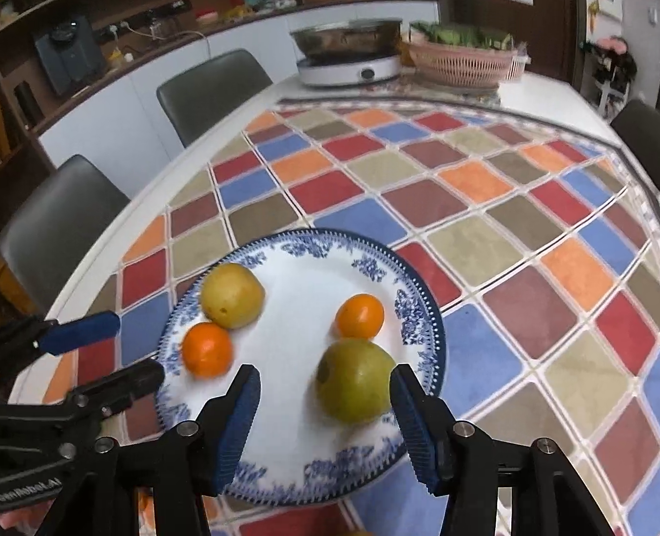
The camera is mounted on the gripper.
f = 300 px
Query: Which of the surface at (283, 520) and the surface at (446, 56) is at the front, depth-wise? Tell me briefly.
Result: The surface at (283, 520).
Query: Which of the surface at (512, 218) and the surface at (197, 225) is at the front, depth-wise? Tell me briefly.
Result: The surface at (512, 218).
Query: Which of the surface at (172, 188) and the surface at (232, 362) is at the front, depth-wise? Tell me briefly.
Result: The surface at (232, 362).
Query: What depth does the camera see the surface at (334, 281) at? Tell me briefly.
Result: Depth: 23.5 cm.
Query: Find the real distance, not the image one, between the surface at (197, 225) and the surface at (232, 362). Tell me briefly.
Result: It comes to 20.1 cm.
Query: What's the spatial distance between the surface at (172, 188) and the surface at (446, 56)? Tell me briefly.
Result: approx 52.5 cm
